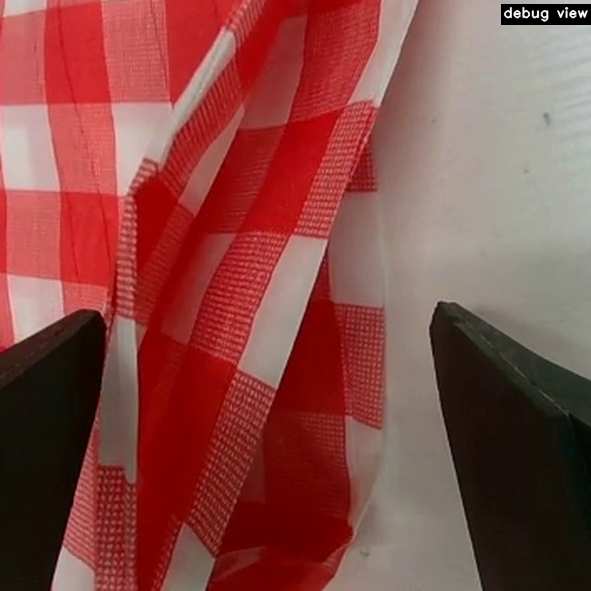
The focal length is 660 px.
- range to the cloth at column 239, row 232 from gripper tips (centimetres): 2.4
